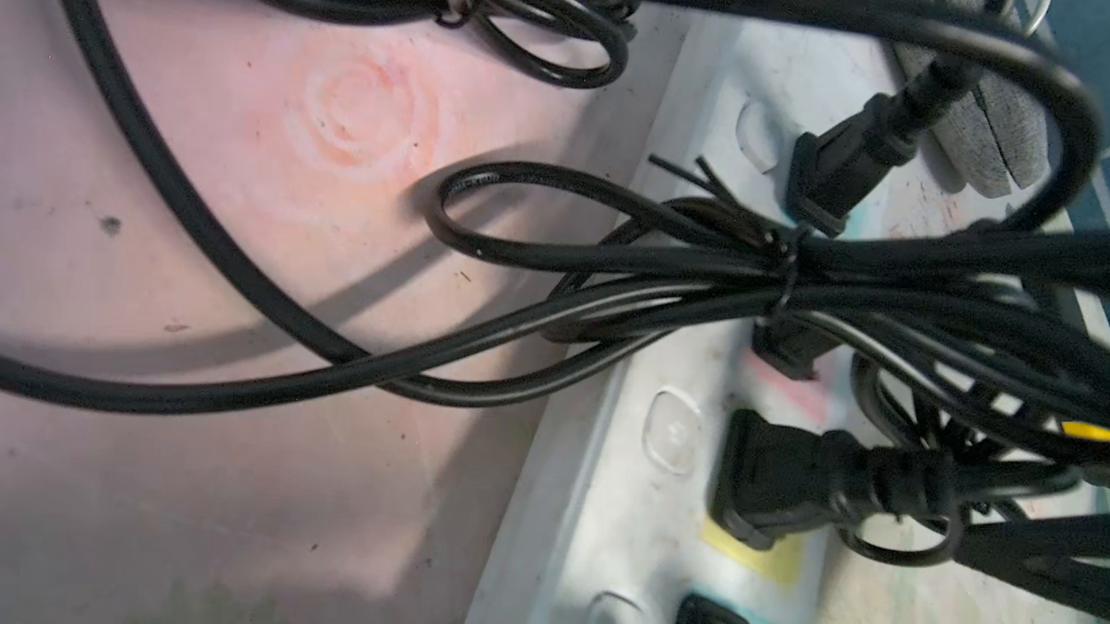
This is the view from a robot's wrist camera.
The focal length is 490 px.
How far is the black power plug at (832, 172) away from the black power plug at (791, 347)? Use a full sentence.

As the crow flies, the black power plug at (832, 172) to the black power plug at (791, 347) is 0.045 m.

